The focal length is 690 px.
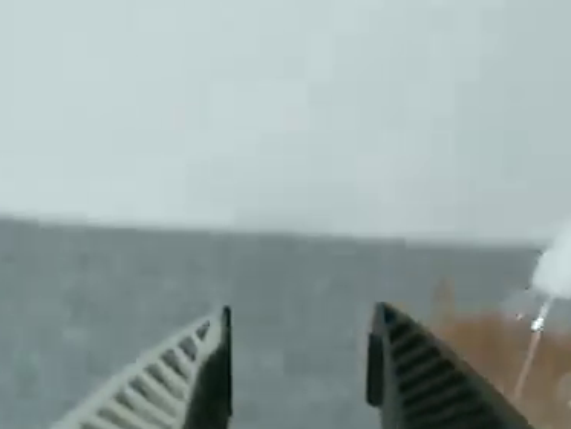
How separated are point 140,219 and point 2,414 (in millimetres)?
173

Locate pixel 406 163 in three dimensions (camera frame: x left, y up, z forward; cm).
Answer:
(-8.9, 3.8, 50.5)

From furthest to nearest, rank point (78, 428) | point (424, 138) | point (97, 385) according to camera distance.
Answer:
point (424, 138)
point (97, 385)
point (78, 428)

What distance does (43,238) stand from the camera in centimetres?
44.7

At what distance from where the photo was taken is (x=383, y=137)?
1.616ft

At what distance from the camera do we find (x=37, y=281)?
1.356ft

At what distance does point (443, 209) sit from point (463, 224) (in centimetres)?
2.4

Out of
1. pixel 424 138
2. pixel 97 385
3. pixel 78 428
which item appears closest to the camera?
pixel 78 428

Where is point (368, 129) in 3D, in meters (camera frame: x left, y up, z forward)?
(-0.059, 0.060, 0.488)

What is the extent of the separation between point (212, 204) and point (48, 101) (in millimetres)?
128

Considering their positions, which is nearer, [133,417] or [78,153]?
[133,417]

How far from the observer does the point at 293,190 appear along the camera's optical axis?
50.4 centimetres

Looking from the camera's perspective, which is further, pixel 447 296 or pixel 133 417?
pixel 447 296

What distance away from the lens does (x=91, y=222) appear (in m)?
0.468

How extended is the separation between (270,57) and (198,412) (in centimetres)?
37.5

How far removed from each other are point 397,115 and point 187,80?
0.148 metres

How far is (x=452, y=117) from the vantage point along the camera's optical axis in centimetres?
49.3

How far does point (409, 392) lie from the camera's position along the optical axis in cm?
9.7

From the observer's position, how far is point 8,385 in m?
0.354

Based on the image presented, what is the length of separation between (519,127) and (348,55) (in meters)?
0.146

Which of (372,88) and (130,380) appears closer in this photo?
(130,380)

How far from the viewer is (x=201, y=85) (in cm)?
45.3

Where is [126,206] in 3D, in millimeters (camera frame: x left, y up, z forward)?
(111, 6, 485)
